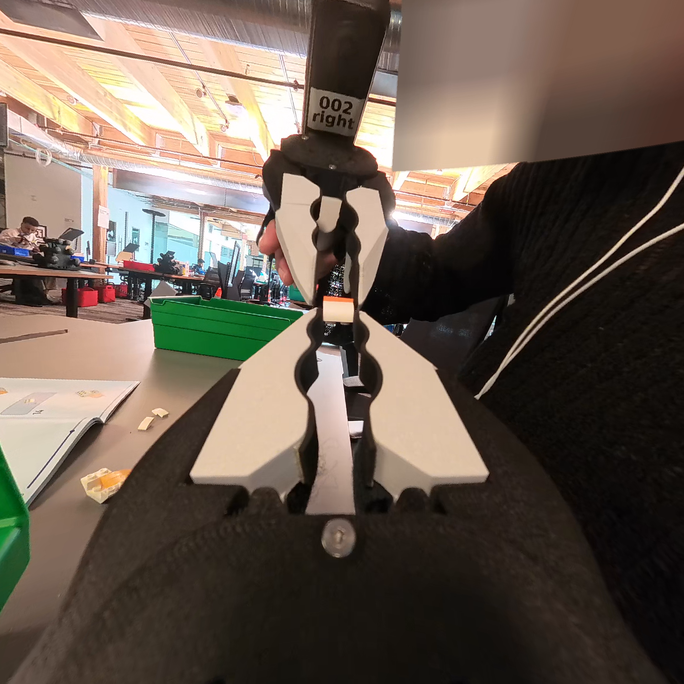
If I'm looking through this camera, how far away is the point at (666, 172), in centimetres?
About 18.3 cm.
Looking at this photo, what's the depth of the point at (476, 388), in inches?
The camera is 10.3 in from the point at (476, 388).
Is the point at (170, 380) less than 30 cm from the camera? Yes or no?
No
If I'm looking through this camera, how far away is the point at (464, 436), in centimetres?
I'd estimate 7.3 cm.
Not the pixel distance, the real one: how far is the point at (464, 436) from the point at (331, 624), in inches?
That's roughly 1.9 in.
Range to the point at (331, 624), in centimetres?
Around 4.1 cm.
